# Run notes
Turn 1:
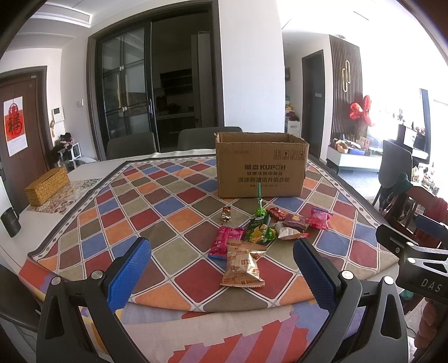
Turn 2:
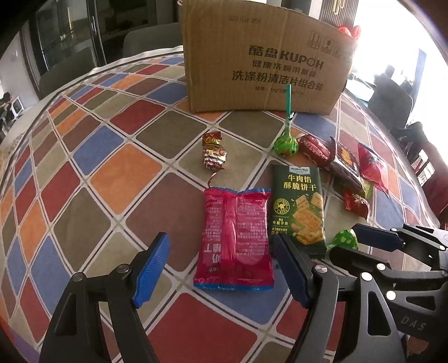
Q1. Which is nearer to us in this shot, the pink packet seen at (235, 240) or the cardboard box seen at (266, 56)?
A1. The pink packet

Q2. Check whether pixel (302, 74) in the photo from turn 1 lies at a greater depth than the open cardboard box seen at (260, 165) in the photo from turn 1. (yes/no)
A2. Yes

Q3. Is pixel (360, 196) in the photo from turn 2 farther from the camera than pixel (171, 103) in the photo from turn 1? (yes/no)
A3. No

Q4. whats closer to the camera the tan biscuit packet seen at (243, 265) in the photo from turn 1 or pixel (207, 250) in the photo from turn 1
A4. The tan biscuit packet seen at (243, 265) in the photo from turn 1

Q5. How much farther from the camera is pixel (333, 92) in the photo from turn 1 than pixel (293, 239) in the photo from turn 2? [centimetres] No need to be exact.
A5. 176 centimetres

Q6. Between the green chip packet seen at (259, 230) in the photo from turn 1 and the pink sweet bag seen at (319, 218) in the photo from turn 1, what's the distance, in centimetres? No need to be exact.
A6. 14 centimetres

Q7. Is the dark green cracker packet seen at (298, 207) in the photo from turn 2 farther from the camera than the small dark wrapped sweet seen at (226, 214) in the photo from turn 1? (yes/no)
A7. No

